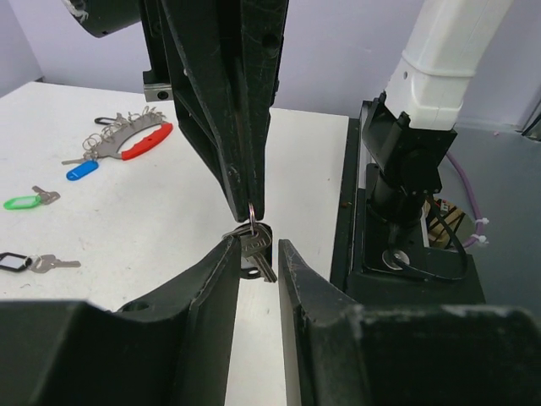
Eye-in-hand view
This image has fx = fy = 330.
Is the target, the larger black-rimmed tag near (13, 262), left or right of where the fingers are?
Left.
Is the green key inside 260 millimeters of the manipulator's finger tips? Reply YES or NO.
NO.
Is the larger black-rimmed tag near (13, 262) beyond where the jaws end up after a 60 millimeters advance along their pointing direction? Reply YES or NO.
YES.
